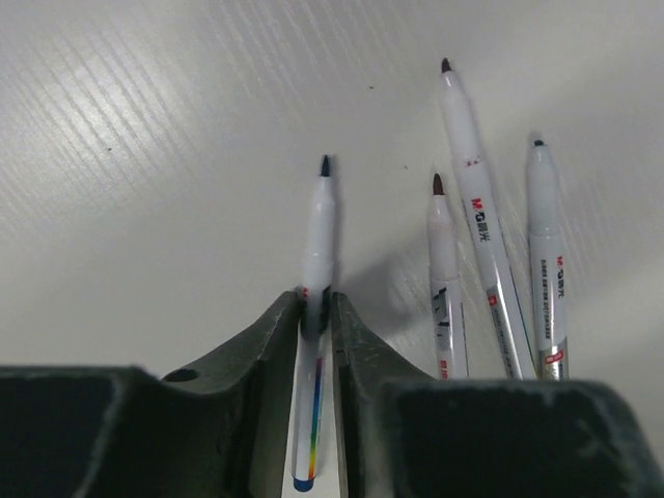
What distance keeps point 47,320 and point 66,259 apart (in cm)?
2.7

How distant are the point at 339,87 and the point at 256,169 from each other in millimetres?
38

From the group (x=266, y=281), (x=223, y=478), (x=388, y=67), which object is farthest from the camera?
(x=266, y=281)

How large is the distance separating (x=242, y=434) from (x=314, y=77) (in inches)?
4.09

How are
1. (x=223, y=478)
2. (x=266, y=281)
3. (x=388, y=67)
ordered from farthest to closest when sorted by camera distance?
1. (x=266, y=281)
2. (x=388, y=67)
3. (x=223, y=478)

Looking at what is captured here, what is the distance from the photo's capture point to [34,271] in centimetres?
14.8

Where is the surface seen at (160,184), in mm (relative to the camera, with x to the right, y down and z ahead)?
(-58, -23, 138)

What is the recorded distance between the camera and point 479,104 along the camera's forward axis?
0.422 ft

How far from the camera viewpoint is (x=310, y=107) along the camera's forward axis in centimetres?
13.0

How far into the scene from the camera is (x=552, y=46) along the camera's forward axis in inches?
4.86

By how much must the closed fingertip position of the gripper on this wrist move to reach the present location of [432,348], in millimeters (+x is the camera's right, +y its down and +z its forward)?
(37, 18, 4)

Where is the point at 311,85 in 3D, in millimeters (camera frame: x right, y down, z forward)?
(-6, -52, 128)

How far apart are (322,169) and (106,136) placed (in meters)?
0.072

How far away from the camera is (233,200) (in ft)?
0.455

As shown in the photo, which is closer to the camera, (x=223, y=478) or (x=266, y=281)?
(x=223, y=478)

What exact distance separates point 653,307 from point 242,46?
0.560 feet

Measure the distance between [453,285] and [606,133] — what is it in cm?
7.0

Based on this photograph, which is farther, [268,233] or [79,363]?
[79,363]

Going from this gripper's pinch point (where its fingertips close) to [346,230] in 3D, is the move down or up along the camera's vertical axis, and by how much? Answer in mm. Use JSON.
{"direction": "up", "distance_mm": 26}

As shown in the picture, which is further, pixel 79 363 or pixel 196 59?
pixel 79 363

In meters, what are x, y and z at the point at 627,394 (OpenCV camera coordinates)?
(0.118, 0.057, 0.159)

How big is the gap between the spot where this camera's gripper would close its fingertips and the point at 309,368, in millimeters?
27

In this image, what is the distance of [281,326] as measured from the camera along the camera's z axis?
4.49 inches

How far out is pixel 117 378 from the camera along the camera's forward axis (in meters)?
0.036

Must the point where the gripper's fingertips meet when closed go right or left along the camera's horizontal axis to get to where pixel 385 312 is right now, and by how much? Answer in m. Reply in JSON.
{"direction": "right", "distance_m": 0.019}

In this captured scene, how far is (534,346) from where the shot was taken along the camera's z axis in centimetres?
15.1

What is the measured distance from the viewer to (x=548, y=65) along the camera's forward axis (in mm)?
125
